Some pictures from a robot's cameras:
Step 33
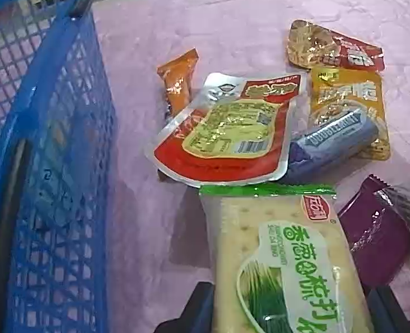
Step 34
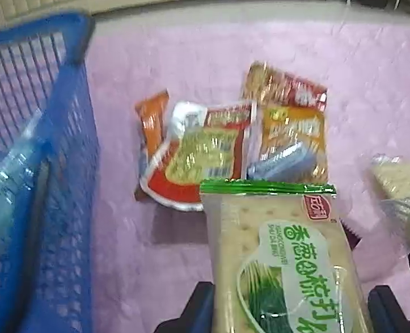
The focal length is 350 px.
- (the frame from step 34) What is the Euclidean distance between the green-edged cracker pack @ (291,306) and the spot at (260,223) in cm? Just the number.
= 3.9
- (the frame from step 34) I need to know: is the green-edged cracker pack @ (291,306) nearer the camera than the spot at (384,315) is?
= No
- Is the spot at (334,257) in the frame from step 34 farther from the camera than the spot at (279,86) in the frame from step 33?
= No
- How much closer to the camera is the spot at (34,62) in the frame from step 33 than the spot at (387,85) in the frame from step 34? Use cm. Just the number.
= 24.3
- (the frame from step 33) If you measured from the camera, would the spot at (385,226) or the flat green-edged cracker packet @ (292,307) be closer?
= flat green-edged cracker packet @ (292,307)
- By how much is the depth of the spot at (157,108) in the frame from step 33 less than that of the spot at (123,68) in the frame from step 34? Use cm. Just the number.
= 13.2
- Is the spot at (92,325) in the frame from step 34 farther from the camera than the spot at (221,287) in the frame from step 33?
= Yes
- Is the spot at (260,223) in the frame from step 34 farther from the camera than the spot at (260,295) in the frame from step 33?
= Yes
